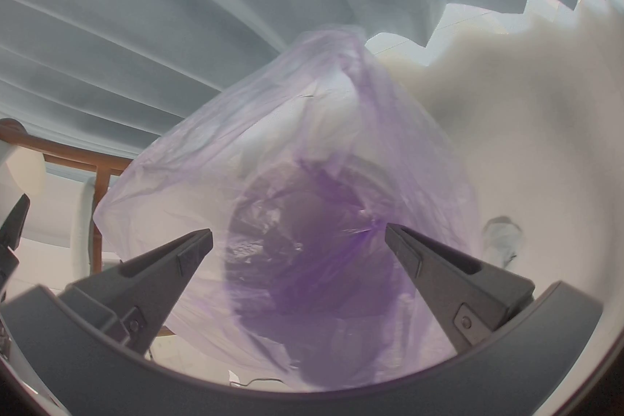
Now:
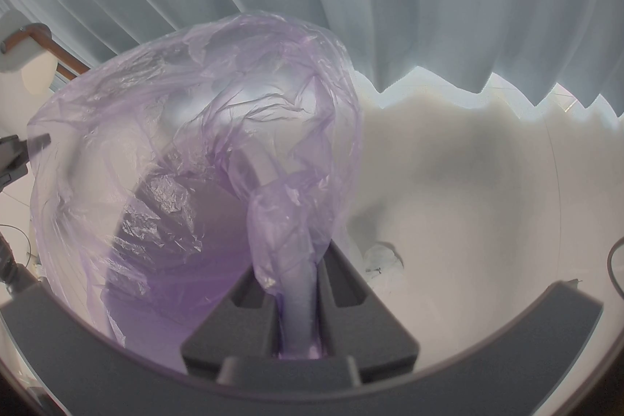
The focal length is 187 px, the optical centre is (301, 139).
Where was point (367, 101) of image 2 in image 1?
[409, 63]
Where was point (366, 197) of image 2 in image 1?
[461, 175]
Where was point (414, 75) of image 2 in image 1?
[448, 14]
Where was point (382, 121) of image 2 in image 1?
[439, 78]
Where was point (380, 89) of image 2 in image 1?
[424, 43]
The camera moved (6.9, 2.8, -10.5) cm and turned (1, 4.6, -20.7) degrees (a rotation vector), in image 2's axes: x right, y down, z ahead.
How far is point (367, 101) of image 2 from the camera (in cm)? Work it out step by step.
Same point in image 1: (409, 63)
Lens distortion: too large to triangulate
Estimated depth ≈ 46.1 cm
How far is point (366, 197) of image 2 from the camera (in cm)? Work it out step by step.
Same point in image 1: (461, 175)
Lens distortion: too large to triangulate
Estimated depth ≈ 36.6 cm
